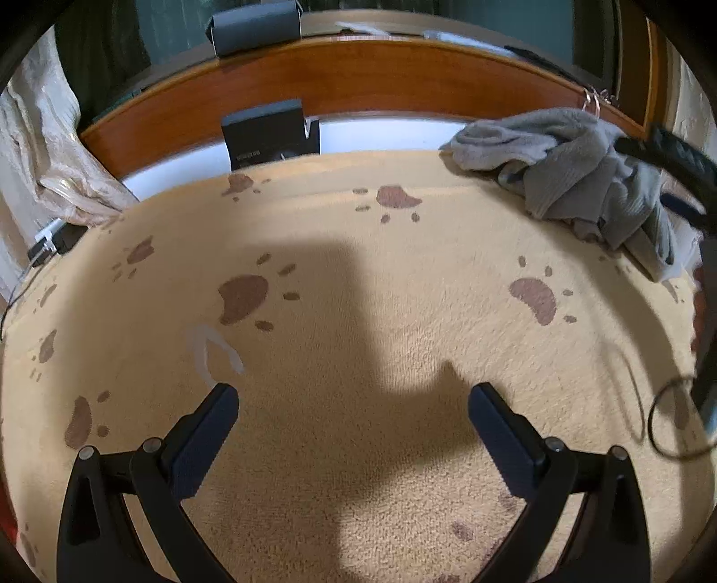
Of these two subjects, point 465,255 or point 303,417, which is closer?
point 303,417

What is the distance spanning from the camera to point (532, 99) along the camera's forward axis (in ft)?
0.853

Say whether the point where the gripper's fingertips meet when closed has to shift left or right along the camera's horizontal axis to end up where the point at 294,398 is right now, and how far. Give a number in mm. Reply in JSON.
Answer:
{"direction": "left", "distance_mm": 29}

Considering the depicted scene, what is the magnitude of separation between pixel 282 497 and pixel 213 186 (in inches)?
13.12

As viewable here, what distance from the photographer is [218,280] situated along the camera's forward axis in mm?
185

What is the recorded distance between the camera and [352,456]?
0.362 ft

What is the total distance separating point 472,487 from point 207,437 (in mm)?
113

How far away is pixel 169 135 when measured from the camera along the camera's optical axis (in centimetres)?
26.0

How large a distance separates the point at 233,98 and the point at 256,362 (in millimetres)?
316

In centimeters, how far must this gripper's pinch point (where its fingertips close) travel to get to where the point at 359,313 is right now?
4.2

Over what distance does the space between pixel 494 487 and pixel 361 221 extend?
0.207m

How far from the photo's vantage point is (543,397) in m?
0.119

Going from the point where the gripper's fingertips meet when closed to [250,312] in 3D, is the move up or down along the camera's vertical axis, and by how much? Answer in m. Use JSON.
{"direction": "up", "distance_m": 0.027}

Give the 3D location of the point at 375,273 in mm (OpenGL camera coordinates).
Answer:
(15, 18, -182)

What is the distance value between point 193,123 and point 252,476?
386mm

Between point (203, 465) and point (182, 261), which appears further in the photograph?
point (182, 261)

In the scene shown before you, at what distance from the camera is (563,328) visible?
145 millimetres

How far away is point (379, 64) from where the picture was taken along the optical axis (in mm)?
238

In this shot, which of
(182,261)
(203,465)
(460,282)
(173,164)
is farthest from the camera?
(173,164)

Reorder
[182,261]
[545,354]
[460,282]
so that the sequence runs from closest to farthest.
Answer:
[545,354] < [460,282] < [182,261]

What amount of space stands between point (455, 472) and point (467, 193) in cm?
25.4

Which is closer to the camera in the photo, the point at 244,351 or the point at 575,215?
the point at 244,351

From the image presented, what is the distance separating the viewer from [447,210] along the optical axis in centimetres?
23.1

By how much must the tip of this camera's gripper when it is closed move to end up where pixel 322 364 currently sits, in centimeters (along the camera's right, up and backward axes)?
(-1.6, 0.1, -1.1)

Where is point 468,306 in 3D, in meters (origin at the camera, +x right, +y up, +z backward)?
(0.072, -0.004, -0.162)

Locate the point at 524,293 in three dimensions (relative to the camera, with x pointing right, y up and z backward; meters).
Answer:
(0.120, 0.005, -0.166)

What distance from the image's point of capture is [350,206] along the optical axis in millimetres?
237
